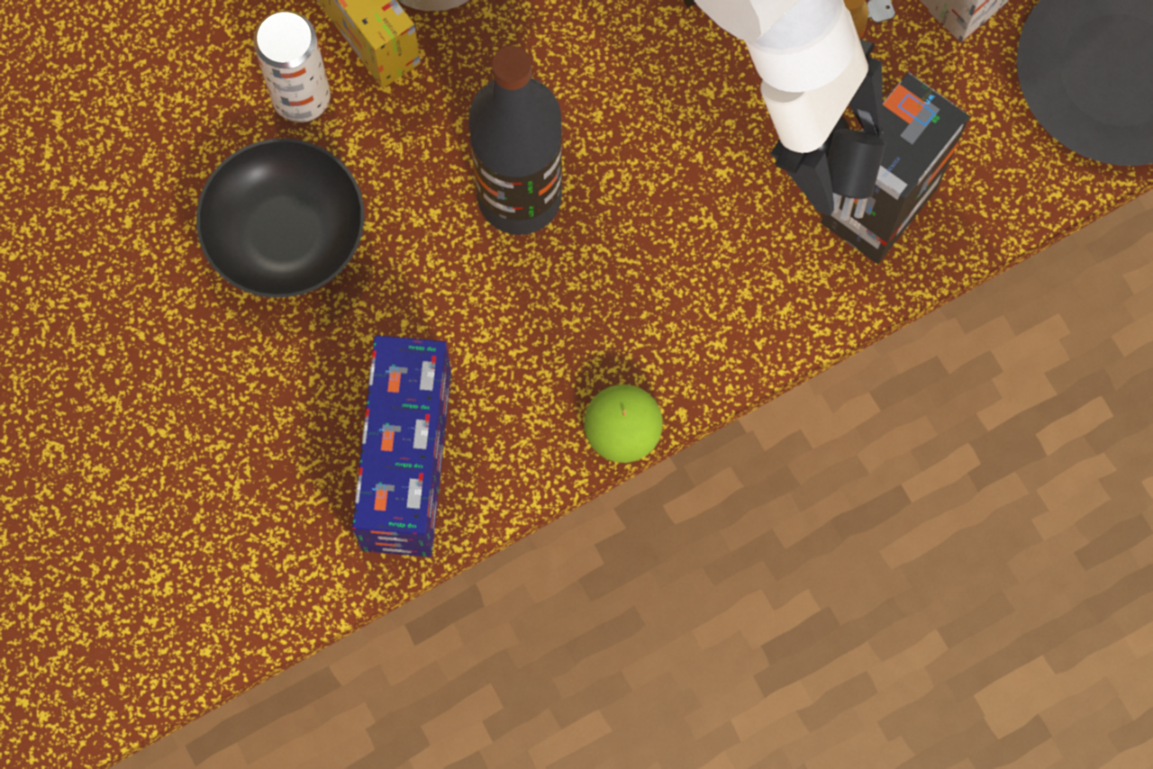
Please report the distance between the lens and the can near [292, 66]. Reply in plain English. The distance from the camera to the can near [292, 66] is 2.01 metres.
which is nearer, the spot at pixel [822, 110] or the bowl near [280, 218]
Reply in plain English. In the depth comparison of the spot at pixel [822, 110] and the bowl near [280, 218], the closer one is the spot at pixel [822, 110].
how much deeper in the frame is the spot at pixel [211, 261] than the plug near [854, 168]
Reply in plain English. Relative to the camera, the spot at pixel [211, 261] is deeper than the plug near [854, 168] by 0.34 metres.
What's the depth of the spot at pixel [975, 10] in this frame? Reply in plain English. The depth at the spot at pixel [975, 10] is 2.09 metres.
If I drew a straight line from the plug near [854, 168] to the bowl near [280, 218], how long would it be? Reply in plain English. The bowl near [280, 218] lies at a distance from the plug near [854, 168] of about 0.60 metres.
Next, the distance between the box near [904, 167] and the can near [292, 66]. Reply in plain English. The estimated distance from the can near [292, 66] to the box near [904, 167] is 0.52 metres.
